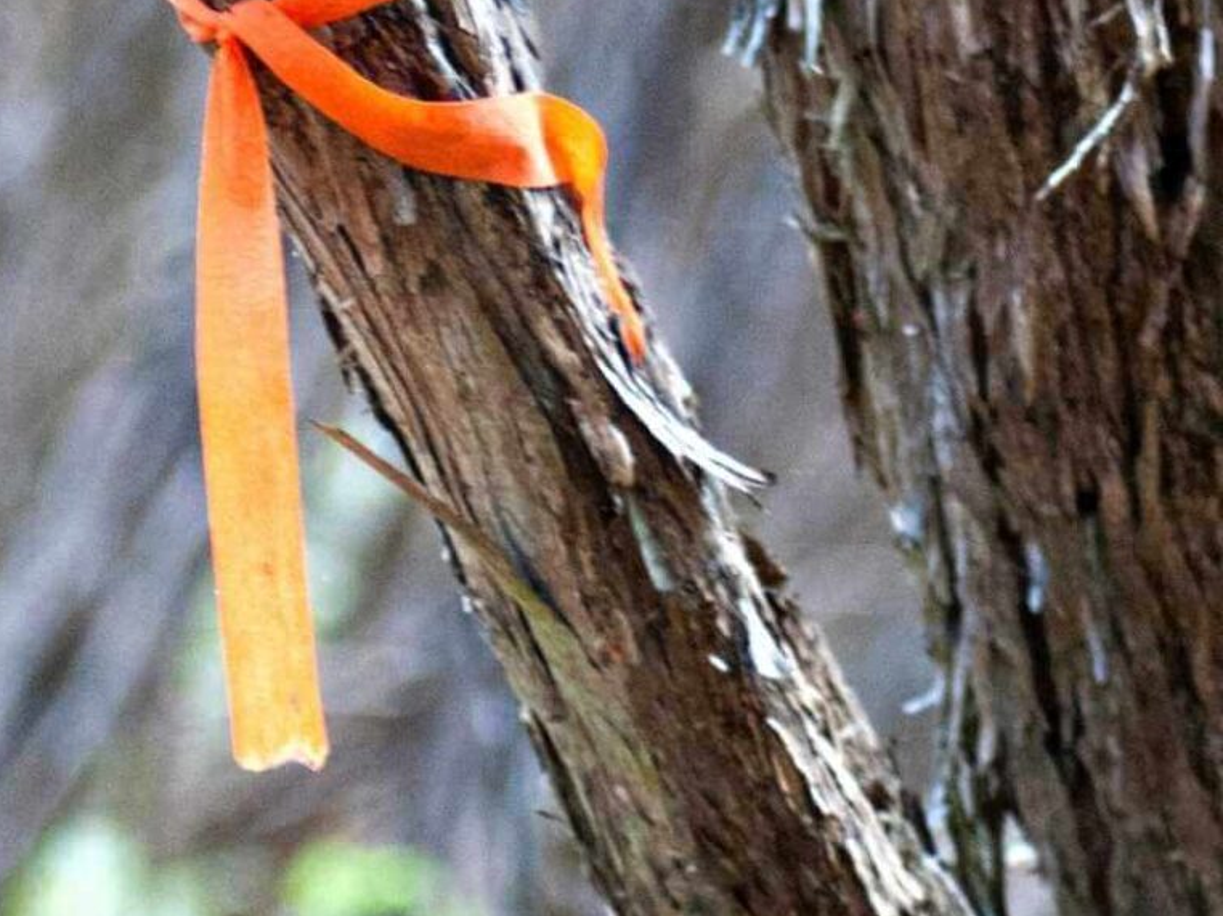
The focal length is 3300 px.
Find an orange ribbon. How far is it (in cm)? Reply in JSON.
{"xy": [255, 259], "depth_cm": 83.6}
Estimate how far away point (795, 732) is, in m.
0.91
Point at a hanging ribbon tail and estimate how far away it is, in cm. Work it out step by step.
Position in the image: (251, 435)
Opposite edges: (225, 40), (275, 766)
Size in pixels = sqrt((275 - 225)^2 + (766 - 40)^2) = 728 px
Real size ≈ 18.5 cm
Distance = focal length * real size / size in pixels = 3300 * 18.5 / 728 = 83.9 cm
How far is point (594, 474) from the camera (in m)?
0.86
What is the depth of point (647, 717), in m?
0.89
